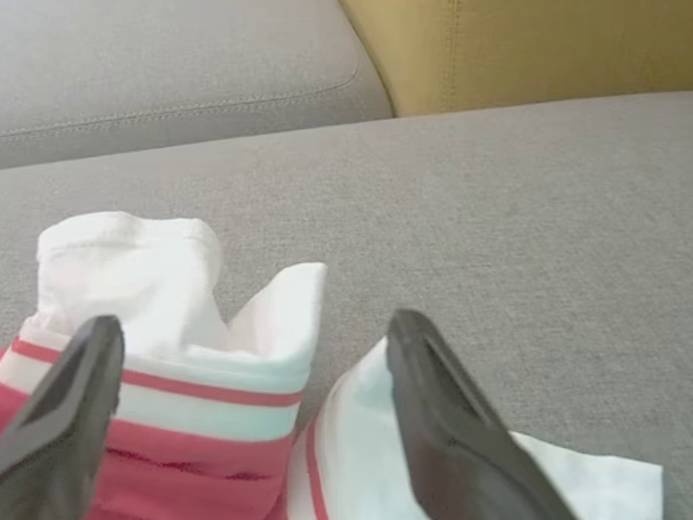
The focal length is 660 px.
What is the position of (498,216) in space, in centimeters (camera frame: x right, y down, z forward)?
(7.7, -2.2, 35.4)

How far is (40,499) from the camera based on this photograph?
0.07 meters

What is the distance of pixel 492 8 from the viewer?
22.18 inches

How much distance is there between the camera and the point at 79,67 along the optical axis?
0.66 meters

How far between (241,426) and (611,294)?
0.19 meters

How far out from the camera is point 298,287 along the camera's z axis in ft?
0.71

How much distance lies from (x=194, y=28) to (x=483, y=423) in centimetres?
72.4

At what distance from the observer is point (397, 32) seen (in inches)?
26.02

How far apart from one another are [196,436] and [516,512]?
0.373 ft

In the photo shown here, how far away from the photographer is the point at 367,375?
21.3 cm

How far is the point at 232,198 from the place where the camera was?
1.235 ft

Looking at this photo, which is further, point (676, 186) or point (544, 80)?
point (544, 80)

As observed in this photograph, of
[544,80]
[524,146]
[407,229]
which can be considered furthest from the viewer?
[544,80]

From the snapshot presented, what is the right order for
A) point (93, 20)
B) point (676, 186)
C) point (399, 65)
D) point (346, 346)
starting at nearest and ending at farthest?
point (346, 346)
point (676, 186)
point (399, 65)
point (93, 20)

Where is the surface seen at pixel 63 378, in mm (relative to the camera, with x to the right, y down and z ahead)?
(-40, 17, 88)

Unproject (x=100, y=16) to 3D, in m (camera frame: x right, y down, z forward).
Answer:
(-0.303, -0.302, 0.783)

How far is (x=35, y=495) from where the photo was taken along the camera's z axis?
0.07m

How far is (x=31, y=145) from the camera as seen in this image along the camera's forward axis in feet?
1.98

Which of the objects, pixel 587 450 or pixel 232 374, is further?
pixel 587 450

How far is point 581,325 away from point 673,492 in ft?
0.25

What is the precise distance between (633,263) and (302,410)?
0.17 metres

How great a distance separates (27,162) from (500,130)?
443 mm

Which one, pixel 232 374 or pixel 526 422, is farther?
pixel 526 422
